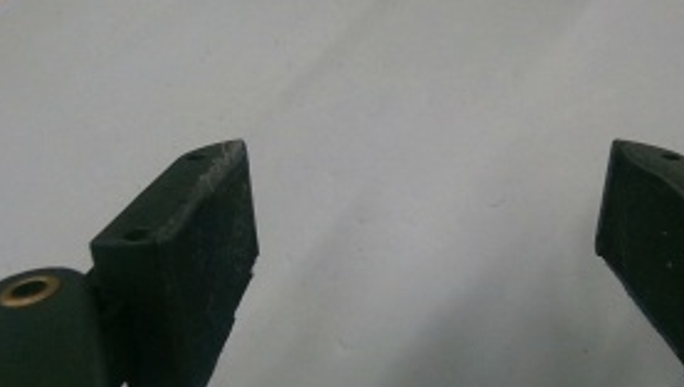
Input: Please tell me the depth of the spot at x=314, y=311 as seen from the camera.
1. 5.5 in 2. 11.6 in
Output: 1
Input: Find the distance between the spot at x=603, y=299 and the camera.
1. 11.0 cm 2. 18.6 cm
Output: 1
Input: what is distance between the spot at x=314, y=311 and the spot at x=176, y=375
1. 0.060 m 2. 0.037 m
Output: 1
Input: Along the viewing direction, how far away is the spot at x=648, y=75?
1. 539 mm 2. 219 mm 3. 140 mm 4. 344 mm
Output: 3
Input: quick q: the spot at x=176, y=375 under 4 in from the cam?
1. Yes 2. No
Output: 1
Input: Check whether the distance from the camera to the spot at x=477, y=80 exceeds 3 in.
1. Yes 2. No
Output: 1
